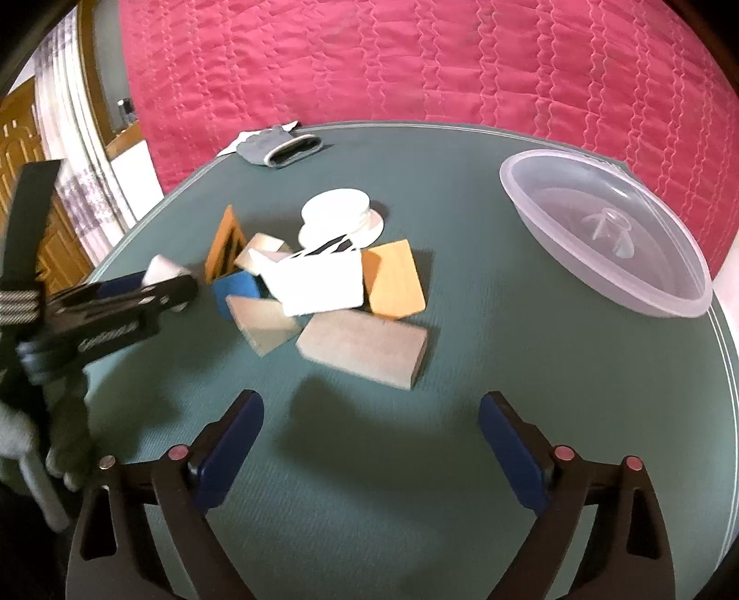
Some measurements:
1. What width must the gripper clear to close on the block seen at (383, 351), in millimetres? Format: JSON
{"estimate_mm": 30}
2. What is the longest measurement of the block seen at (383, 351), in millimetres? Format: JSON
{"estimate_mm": 59}
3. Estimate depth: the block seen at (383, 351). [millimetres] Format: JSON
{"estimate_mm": 129}
